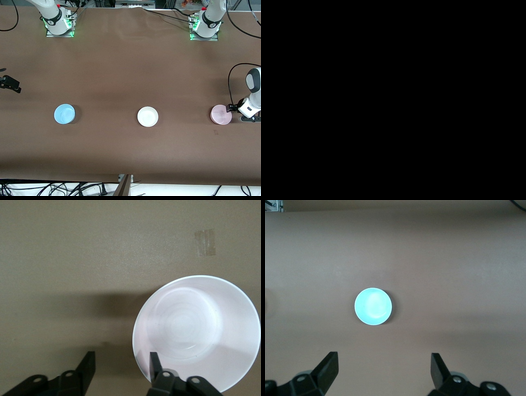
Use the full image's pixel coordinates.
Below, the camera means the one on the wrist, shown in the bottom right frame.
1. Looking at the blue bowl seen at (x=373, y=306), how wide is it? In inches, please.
Maybe 4.9 inches.
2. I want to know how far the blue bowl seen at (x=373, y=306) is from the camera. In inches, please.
About 21.4 inches from the camera.
